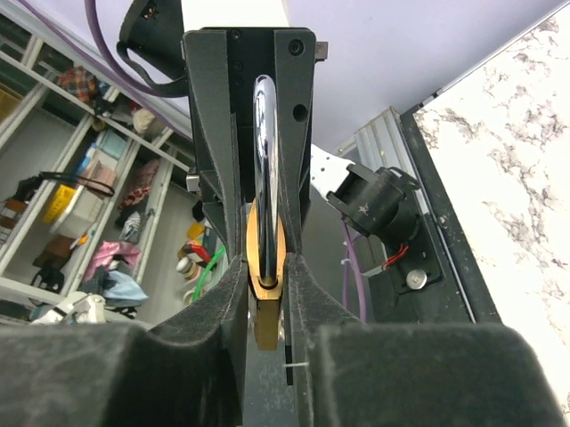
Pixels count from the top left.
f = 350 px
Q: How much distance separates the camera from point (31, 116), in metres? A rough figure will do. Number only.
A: 2.27
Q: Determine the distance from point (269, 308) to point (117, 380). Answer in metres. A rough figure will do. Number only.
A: 0.10
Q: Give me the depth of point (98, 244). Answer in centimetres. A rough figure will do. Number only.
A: 204
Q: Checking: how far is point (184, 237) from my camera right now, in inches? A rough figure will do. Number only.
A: 111
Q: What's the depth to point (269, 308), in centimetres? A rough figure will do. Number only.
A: 13
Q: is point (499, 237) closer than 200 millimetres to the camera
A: nope
